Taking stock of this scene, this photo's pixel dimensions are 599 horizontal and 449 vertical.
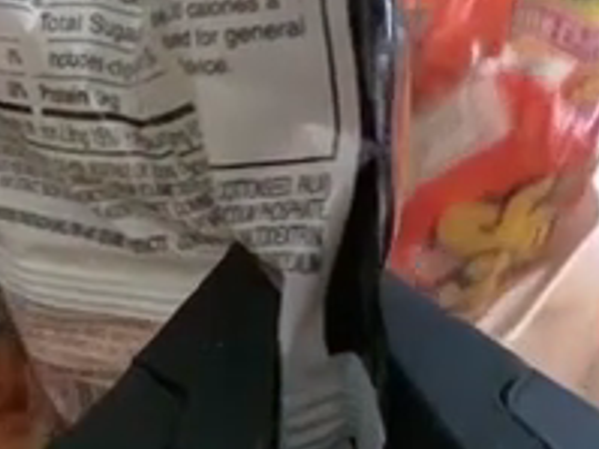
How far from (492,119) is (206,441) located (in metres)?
0.176

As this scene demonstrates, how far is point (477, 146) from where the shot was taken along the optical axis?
0.756ft

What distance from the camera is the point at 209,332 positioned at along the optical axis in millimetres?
83

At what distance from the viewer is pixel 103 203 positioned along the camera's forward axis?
4.64 inches

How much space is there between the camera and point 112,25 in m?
0.111

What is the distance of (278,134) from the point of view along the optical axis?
0.092 metres

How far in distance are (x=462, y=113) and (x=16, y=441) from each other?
12.5 centimetres

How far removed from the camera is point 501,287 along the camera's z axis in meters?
0.265

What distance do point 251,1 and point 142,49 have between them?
0.021 metres

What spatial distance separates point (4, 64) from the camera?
0.396 feet

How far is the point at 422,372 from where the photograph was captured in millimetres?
77

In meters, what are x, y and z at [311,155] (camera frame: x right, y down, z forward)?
(0.001, -0.007, 0.091)

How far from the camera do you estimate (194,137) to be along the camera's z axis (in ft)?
0.336

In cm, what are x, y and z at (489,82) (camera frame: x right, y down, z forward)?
(4.4, -3.4, 23.4)

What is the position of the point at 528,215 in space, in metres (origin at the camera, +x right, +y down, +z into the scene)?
(0.056, -0.003, 0.248)
